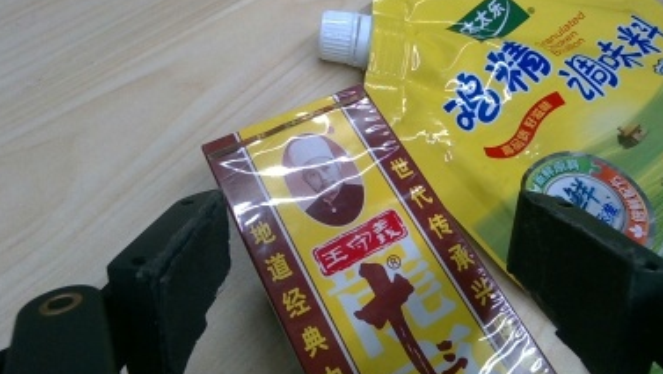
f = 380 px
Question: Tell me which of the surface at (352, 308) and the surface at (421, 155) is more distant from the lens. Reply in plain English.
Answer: Ranking the surface at (352, 308) and the surface at (421, 155) by depth, the farther comes out as the surface at (421, 155).

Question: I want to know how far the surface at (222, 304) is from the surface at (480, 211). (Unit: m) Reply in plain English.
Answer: The Euclidean distance from the surface at (222, 304) to the surface at (480, 211) measures 0.092 metres.

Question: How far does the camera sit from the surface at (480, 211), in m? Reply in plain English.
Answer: From where the picture was taken, the surface at (480, 211) is about 0.130 metres away.

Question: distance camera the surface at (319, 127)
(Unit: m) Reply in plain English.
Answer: The depth at the surface at (319, 127) is 0.125 metres.

